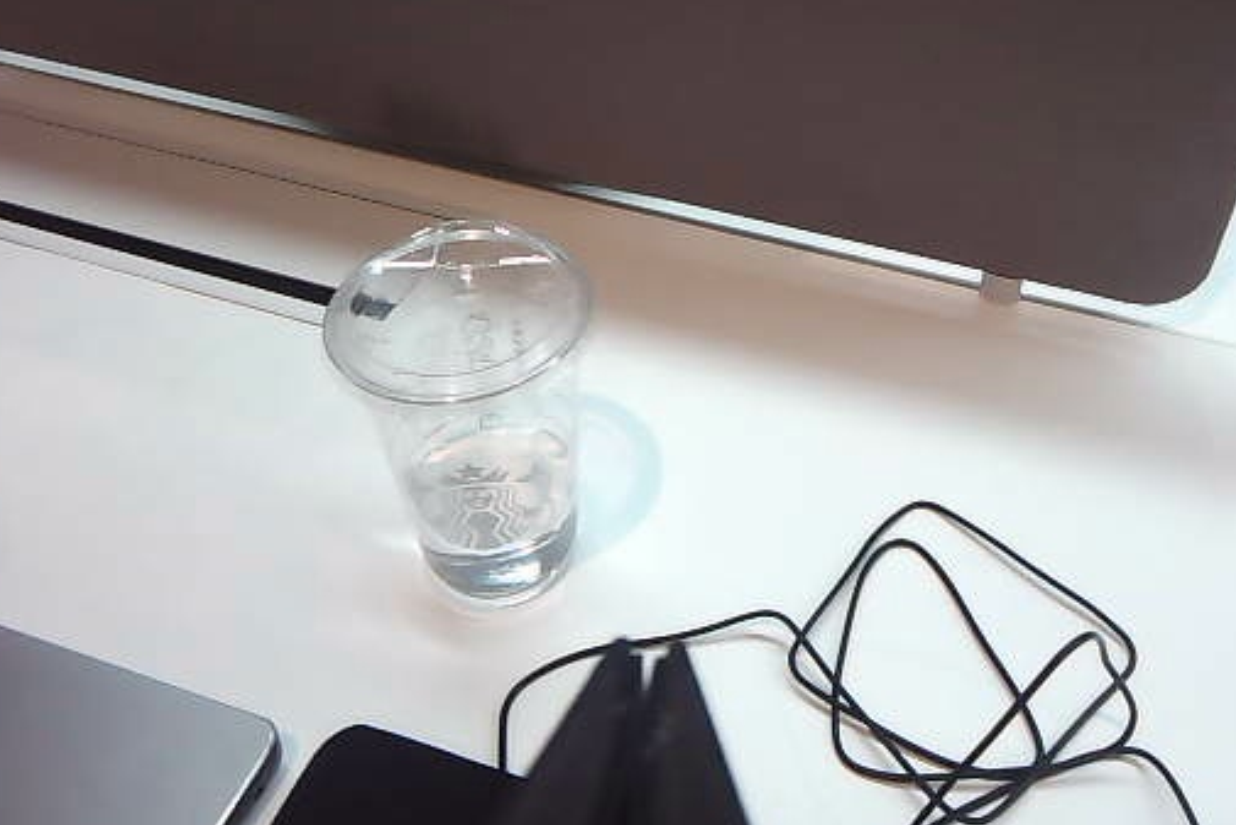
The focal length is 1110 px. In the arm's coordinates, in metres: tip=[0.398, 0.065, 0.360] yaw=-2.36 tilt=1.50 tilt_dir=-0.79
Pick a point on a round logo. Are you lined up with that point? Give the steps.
Round logo: at (488, 507)
Going straight down, the gripper lands: below the picture
Offset right in the picture: about -0.089 m
Offset up in the picture: about 0.233 m
Picture right, in the arm's axes = (cos(yaw), sin(yaw)) = (cos(-2.36), sin(-2.36)) = (-0.710, -0.704)
Picture up, in the arm's axes = (-sin(yaw), cos(yaw)) = (0.704, -0.710)
Move = offset right * picture right + offset up * picture up = -0.089 * (-0.710, -0.704) + 0.233 * (0.704, -0.710) = (0.227, -0.103) m
Target = tip + move = (0.398, 0.065) + (0.227, -0.103) = (0.625, -0.038) m
Length of the move = sqrt(0.227^2 + (-0.103)^2) = 0.249 m
Lined up (within 0.02 m)? 0.249 >= 0.02, so no
